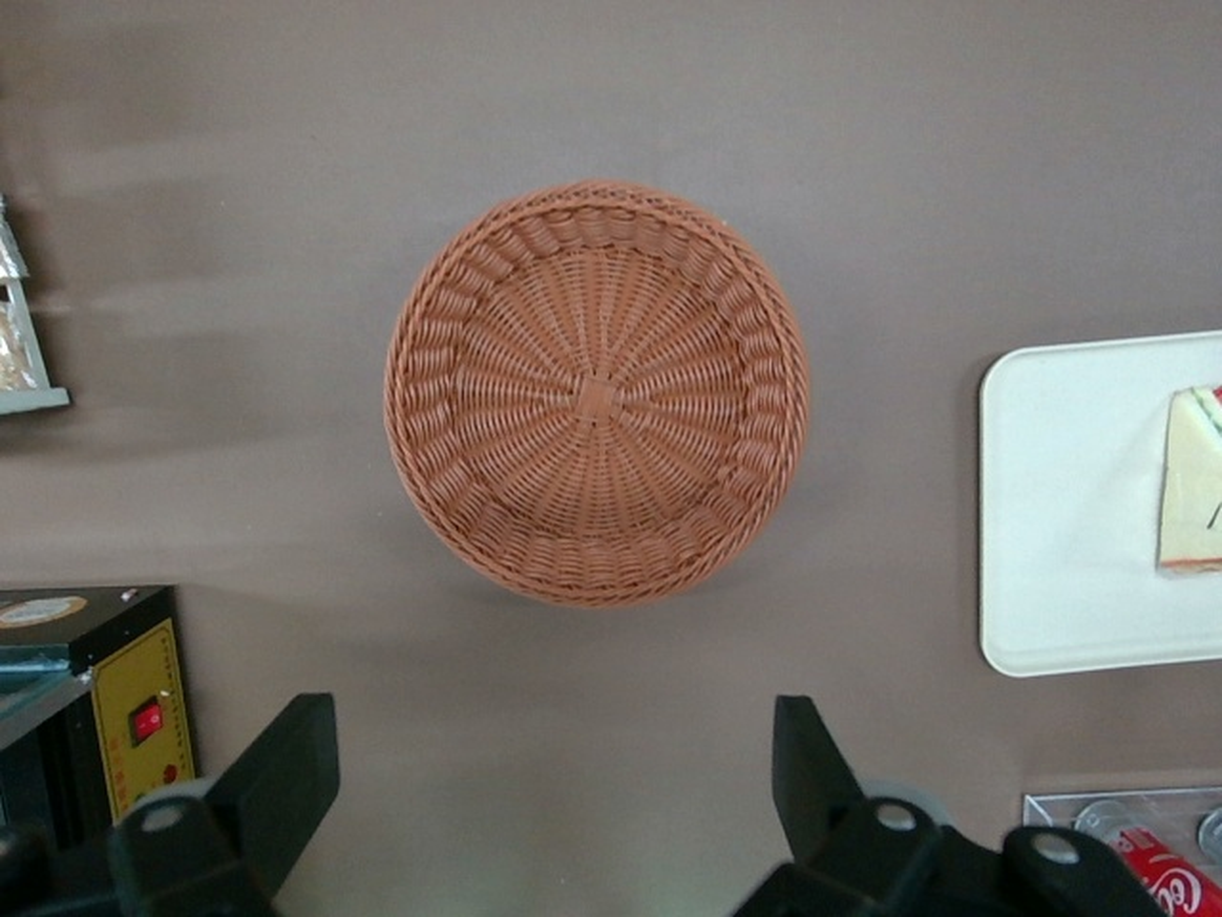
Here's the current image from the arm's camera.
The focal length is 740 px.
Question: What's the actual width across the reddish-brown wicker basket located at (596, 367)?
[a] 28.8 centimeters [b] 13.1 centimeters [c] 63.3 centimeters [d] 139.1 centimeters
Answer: [a] 28.8 centimeters

